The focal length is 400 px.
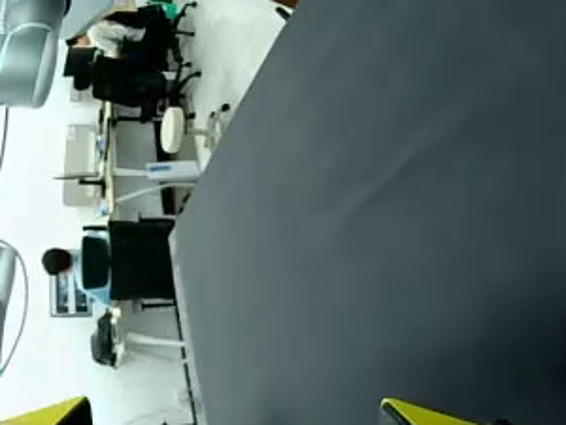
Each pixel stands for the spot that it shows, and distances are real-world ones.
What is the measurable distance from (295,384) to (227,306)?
0.29 meters

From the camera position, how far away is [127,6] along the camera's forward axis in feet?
11.06

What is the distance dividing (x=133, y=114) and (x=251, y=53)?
6.241ft

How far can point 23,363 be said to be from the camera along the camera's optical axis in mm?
2463

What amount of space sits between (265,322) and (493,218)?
1.527 ft

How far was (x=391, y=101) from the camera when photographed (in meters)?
0.45

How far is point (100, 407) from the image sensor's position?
2.60 m

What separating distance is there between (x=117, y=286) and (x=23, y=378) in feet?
4.79

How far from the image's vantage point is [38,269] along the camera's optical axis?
290.1cm

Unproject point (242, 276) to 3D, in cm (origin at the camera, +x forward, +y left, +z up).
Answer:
(78.1, 8.0, -12.7)

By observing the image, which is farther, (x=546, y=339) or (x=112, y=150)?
(x=112, y=150)

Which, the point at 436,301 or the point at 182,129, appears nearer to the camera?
the point at 436,301

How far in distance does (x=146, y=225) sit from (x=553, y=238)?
2154 millimetres

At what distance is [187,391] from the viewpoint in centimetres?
302.9

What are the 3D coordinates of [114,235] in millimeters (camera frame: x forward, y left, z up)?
(2019, 909, -111)

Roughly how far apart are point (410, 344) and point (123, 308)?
2.65m

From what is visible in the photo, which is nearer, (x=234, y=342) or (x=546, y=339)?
(x=546, y=339)

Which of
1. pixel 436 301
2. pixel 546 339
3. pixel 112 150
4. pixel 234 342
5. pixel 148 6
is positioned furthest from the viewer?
pixel 148 6

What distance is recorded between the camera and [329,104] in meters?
0.55

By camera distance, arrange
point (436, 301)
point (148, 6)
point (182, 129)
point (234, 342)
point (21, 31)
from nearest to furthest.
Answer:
point (436, 301) → point (21, 31) → point (234, 342) → point (182, 129) → point (148, 6)

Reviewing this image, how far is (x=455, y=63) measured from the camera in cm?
36.5

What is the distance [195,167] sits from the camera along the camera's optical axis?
130.53 inches

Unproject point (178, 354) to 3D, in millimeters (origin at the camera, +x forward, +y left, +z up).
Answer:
(3135, 874, -1192)
